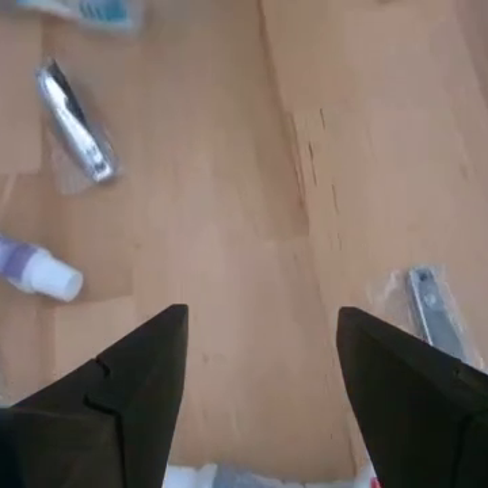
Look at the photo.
Question: Should the end effector go left or right so it's aligned with the packed nail clipper at x=430, y=312?
Answer: right

Question: How far forward is the packed nail clipper at x=430, y=312, measured from the fingertips along where the gripper points (mm)? Number only.
Answer: 83

